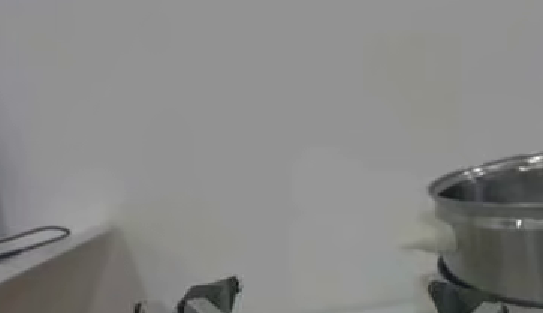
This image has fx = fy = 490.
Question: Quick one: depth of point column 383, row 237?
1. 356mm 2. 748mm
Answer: 2

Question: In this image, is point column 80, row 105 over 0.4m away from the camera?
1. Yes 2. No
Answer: 1

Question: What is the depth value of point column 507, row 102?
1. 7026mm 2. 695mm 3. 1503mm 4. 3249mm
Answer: 2

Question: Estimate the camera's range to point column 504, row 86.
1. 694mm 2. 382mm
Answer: 1

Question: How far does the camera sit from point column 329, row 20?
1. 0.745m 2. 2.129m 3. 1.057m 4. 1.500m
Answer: 1

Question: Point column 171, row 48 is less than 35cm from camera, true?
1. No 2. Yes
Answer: 1

